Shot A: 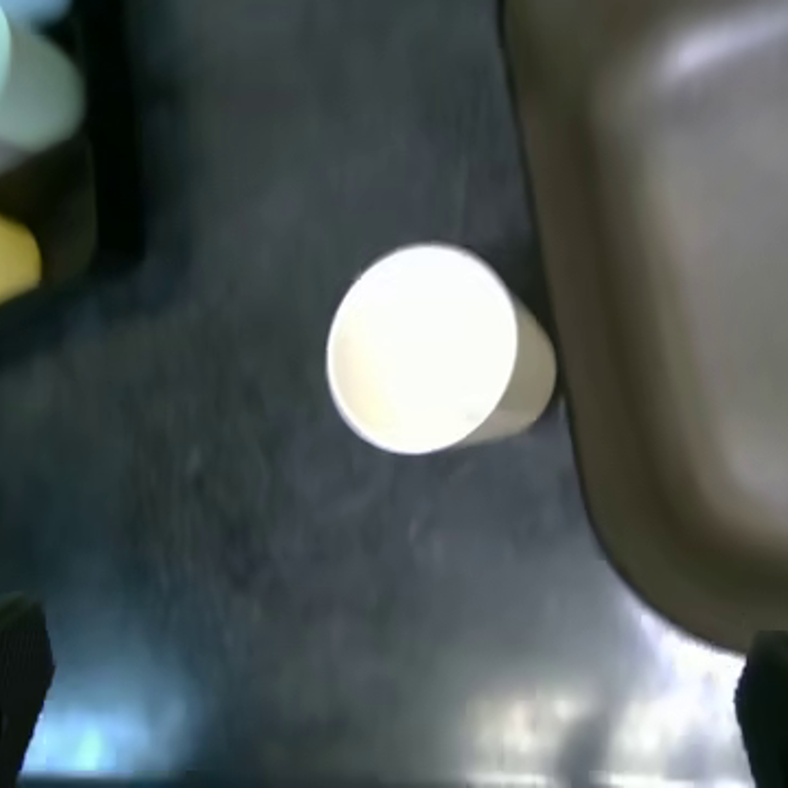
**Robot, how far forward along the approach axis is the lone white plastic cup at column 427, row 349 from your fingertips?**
7.1 inches forward.

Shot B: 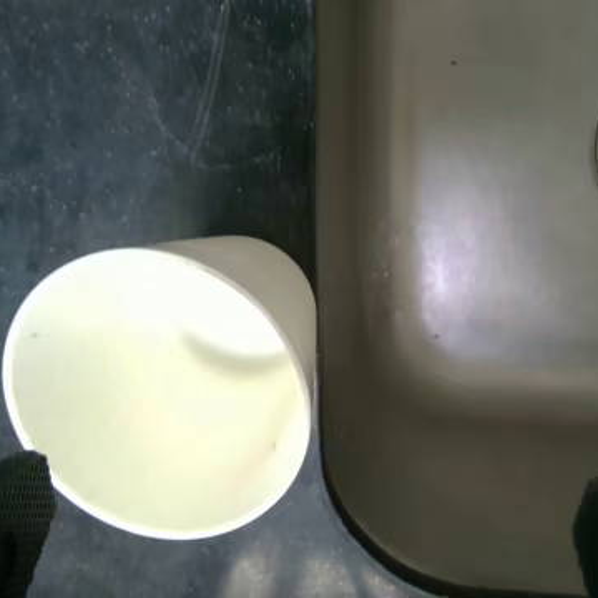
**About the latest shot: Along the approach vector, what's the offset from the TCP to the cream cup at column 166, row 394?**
2.8 inches or so.

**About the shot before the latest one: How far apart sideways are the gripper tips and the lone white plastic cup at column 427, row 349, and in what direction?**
About 0.4 inches to the right, I think.

